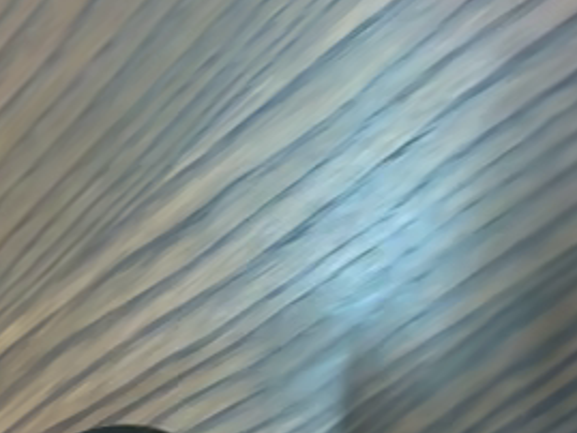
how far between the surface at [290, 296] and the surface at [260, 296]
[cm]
approximately 0.7 cm
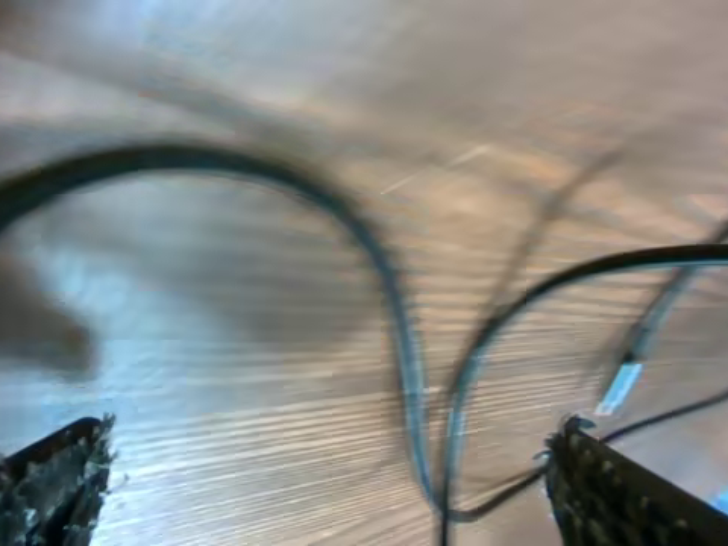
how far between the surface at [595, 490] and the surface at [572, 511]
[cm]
approximately 1.0 cm
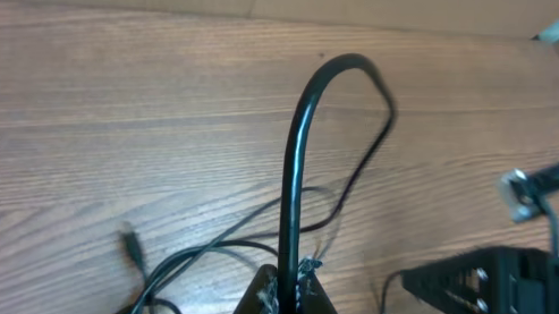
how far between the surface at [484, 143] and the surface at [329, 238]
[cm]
approximately 35.8 cm
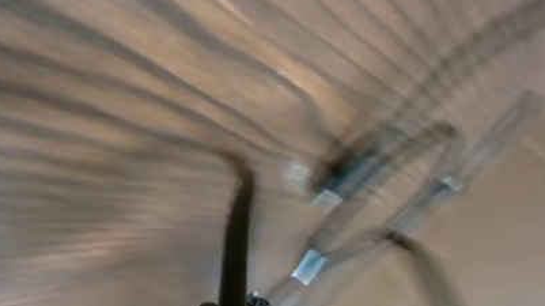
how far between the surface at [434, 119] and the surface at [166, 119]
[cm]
approximately 20.8 cm
